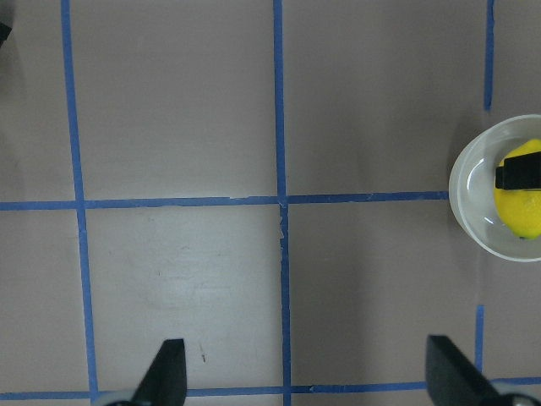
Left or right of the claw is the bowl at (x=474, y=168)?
Right.

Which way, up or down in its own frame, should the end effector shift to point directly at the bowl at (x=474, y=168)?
Up.

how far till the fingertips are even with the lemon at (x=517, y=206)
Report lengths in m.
0.250 meters.

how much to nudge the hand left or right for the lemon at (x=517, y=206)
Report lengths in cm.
Right: 23.8 centimeters.

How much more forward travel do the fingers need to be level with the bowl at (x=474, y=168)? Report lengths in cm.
31.5 centimeters.

